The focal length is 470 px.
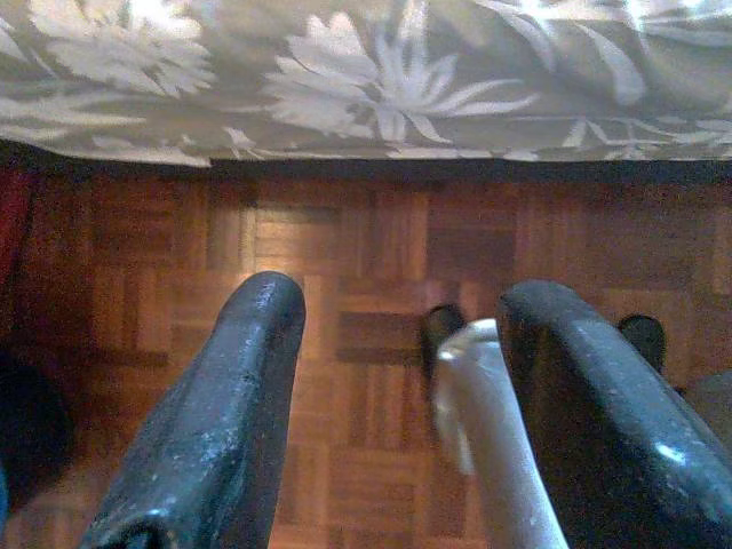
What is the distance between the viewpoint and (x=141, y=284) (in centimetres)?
72.3

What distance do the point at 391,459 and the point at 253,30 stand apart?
1.972 ft

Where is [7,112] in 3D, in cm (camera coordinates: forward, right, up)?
(40.8, -32.0, 14.3)

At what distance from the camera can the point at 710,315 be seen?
63.8 centimetres

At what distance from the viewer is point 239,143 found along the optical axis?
0.460 m

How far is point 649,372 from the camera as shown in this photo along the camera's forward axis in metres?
0.066

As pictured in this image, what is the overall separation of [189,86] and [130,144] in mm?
168

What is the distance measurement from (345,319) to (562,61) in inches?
18.62

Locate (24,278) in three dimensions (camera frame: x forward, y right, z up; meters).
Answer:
(0.747, -0.558, -0.009)

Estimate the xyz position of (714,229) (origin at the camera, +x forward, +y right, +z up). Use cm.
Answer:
(63.5, 48.6, 6.1)

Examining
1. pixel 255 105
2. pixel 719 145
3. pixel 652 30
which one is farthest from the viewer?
pixel 719 145

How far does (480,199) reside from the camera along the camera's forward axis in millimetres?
662

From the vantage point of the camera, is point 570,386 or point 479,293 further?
point 479,293

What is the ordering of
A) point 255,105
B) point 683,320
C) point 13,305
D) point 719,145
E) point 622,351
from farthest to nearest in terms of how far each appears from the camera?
point 13,305 → point 683,320 → point 719,145 → point 255,105 → point 622,351

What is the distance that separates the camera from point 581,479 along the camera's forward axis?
68 mm

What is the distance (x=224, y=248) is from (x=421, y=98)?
45.0cm

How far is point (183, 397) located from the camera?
6.1 centimetres

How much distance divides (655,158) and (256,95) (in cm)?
40.2

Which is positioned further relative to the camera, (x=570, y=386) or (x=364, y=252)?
(x=364, y=252)

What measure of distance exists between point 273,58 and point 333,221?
38.2cm

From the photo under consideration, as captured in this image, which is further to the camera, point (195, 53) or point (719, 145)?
point (719, 145)

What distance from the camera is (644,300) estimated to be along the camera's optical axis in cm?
64.8

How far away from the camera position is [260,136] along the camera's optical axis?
437 millimetres
